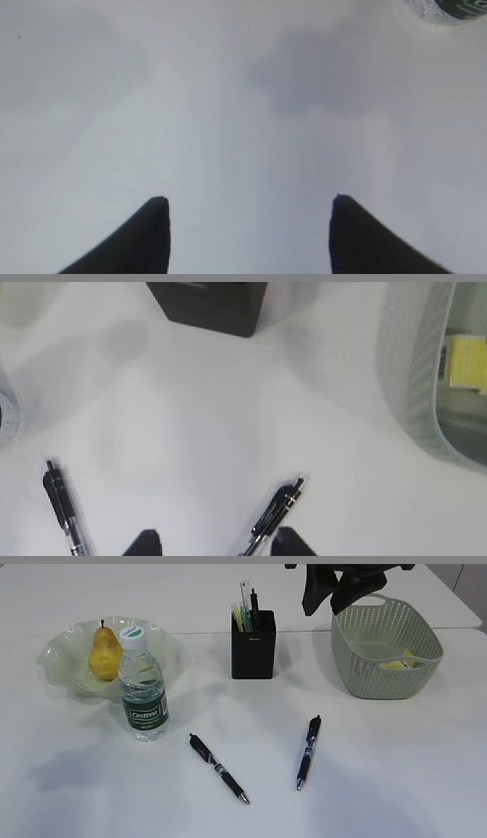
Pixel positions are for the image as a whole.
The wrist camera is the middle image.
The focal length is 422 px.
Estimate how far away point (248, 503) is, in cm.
33.5
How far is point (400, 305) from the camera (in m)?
0.329
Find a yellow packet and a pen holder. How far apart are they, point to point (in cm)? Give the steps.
Yellow packet: pixel (466, 360), depth ≈ 29.7 cm
Pen holder: pixel (208, 297), depth ≈ 27.5 cm
Offset in the image plane ≈ 18.2 cm
Depth offset = 29.7 − 27.5 = 2.2 cm
Total distance = √(offset in the image plane² + depth offset²) = √(18.2² + 2.2²) = 18.3 cm
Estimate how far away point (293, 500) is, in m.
0.323
